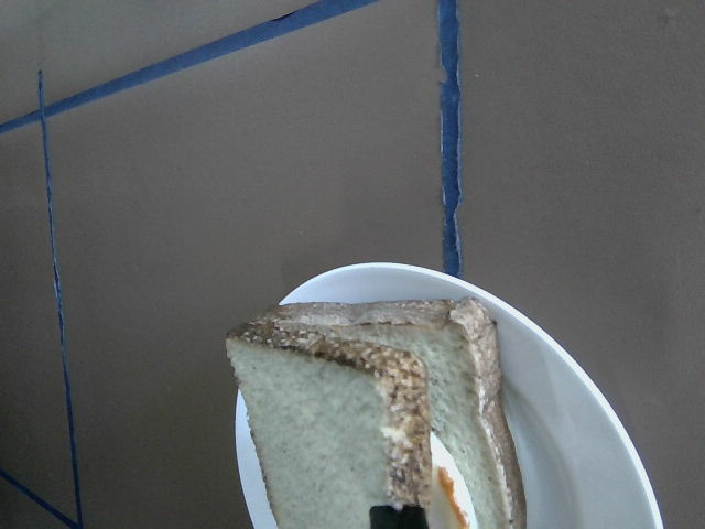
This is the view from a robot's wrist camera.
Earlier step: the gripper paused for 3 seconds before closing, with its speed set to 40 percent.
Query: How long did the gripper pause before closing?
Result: 3 seconds
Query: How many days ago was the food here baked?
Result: Can't tell from the photo
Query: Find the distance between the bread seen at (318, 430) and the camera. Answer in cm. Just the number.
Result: 15.9
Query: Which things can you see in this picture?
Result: Bread slices, white dishware and blue lines
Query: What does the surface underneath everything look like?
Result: It is a flat brownish-grey surface with strips of blue tape or lines across it.
